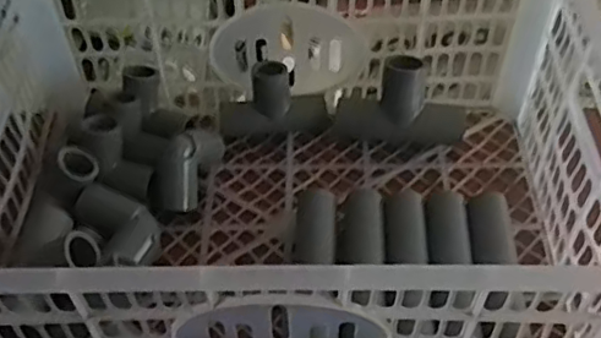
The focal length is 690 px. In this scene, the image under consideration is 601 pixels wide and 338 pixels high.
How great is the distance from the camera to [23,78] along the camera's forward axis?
49.9cm

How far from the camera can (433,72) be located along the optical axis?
1.837ft

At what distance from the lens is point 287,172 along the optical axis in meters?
0.544

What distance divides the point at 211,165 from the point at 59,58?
150 mm

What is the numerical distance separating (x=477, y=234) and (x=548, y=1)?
0.570 ft

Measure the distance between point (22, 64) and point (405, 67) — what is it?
28.1 cm

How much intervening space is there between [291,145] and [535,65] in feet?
0.650

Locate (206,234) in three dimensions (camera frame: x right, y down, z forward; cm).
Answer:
(-6.9, 4.8, 50.1)

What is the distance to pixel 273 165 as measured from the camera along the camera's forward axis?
54.9 cm

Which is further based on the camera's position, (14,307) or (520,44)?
(520,44)

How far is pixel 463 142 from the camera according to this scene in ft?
1.862

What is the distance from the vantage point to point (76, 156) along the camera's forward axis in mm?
493

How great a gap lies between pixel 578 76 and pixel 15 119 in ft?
1.242

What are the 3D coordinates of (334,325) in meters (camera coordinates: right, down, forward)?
(0.019, 0.087, 0.380)

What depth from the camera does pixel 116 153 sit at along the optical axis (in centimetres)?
50.3

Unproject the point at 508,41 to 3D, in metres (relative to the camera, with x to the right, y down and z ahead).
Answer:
(0.161, -0.098, 0.547)

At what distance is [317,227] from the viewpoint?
49.0cm

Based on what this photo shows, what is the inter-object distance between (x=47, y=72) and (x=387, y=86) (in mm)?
268

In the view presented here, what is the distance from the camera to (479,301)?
34.6 centimetres
